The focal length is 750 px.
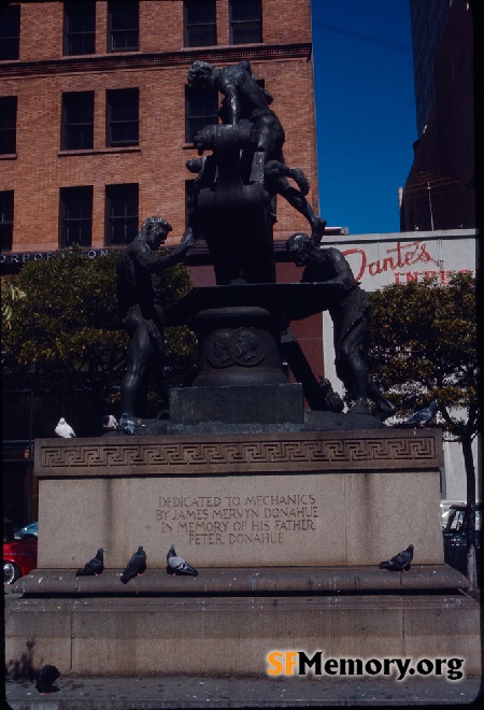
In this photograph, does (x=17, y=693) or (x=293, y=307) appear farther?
(x=293, y=307)

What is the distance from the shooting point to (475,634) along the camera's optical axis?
6.68m

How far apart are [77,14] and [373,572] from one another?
110ft

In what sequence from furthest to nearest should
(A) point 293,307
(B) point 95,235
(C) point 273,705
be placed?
(B) point 95,235
(A) point 293,307
(C) point 273,705

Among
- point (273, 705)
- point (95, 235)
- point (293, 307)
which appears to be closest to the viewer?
point (273, 705)

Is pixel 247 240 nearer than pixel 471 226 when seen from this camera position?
Yes

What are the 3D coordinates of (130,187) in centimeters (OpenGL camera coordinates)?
(-487, 732, -3275)

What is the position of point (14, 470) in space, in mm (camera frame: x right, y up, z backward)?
(-9990, -5078, -32844)

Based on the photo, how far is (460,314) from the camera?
73.2 ft

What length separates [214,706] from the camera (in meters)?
6.02

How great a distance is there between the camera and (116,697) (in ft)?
20.4

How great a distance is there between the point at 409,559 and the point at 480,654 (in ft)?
3.27

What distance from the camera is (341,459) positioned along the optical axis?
7574mm

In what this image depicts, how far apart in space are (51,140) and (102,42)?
510 cm

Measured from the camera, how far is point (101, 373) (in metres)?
22.7

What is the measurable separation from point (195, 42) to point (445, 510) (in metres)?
22.8

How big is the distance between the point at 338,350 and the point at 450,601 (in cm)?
332

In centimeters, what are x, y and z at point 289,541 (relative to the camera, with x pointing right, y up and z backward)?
(48, -187, -751)

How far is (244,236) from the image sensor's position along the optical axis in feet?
30.1

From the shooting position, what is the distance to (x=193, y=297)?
9031mm

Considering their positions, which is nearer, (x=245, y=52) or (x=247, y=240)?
(x=247, y=240)

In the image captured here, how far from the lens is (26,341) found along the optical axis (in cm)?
2223

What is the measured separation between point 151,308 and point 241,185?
1.84 metres
